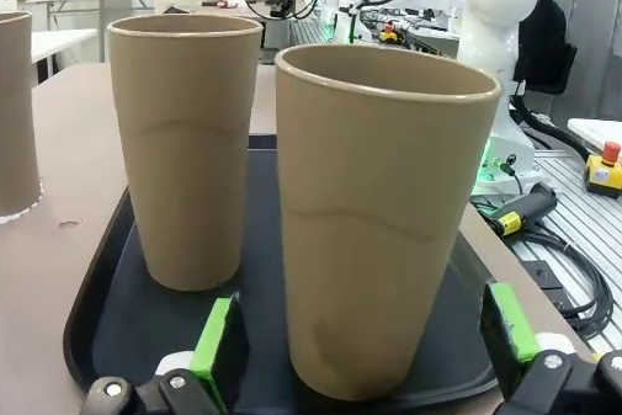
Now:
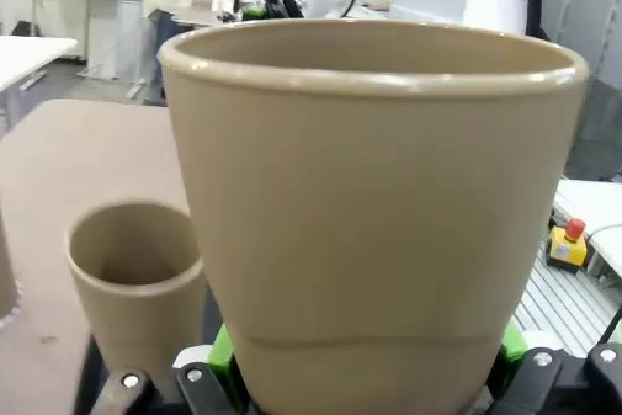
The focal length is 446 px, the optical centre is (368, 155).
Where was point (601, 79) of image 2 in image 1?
[616, 51]
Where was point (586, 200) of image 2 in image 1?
[617, 134]
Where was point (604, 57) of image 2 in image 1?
[617, 27]
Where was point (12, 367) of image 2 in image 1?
[23, 249]
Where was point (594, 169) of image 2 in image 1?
hidden
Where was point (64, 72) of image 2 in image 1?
hidden
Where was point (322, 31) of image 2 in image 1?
moved
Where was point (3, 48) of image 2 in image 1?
hidden
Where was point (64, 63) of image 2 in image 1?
hidden
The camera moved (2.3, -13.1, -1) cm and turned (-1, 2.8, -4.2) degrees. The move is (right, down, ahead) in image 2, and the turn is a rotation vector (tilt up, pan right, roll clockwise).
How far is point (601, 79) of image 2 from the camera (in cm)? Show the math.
In image 1: (616, 51)
Lens distortion: too large to triangulate
Depth by eye ≈ 283.3 cm
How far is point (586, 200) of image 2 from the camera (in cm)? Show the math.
In image 1: (617, 134)
Lens distortion: too large to triangulate
Depth by eye ≈ 97.2 cm
